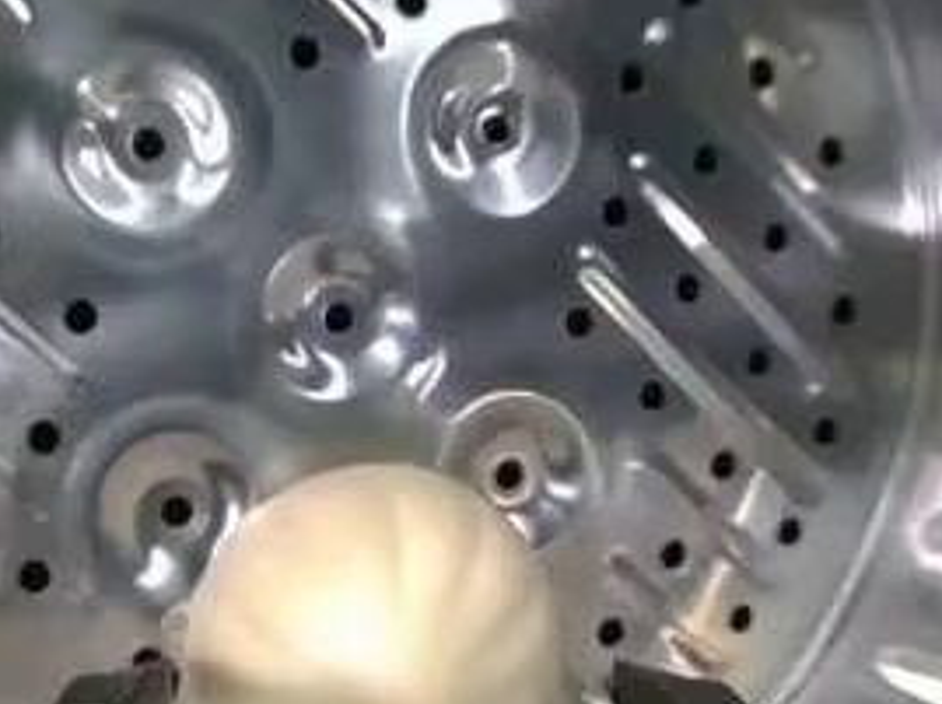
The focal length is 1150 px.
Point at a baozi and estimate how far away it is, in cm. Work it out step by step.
Position in the image: (365, 635)
Edges: (176, 628), (558, 628)
Size in the image = 558 - 176 = 382 px
Real size ≈ 8.1 cm
Depth = focal length · real size / size in the image = 1150 · 8.1 / 382 = 24.4 cm
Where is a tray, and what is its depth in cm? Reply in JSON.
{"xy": [264, 222], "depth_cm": 23.0}
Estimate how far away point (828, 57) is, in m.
0.254
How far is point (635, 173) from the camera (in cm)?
24.8
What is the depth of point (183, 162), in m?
0.225
